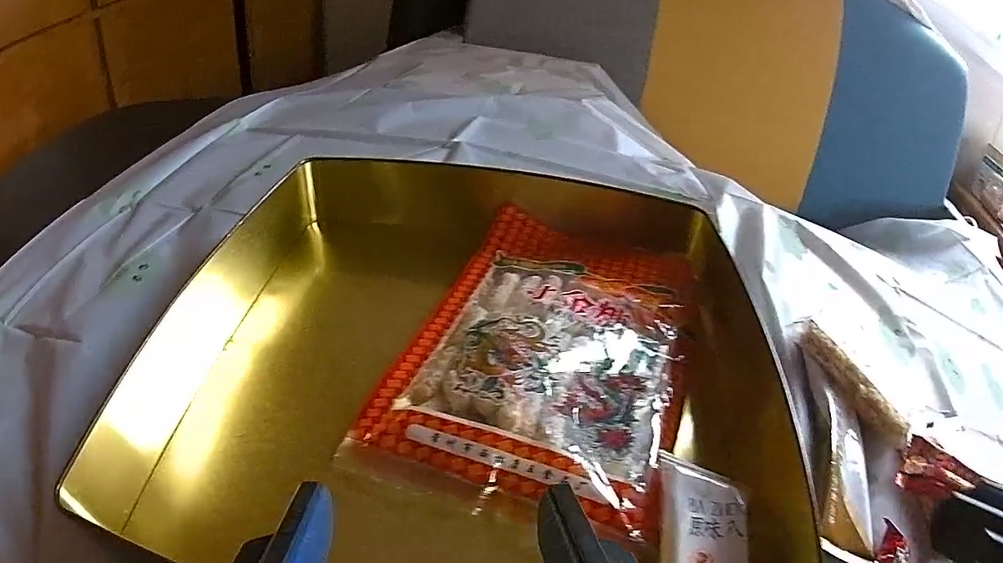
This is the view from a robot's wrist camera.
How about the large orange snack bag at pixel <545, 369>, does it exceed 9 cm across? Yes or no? yes
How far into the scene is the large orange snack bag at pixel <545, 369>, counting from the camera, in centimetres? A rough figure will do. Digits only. 23
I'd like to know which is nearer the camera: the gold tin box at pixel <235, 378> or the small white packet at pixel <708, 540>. small white packet
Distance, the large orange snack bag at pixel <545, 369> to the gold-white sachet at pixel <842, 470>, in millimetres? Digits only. 172
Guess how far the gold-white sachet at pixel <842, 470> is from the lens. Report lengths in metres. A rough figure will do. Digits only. 0.20
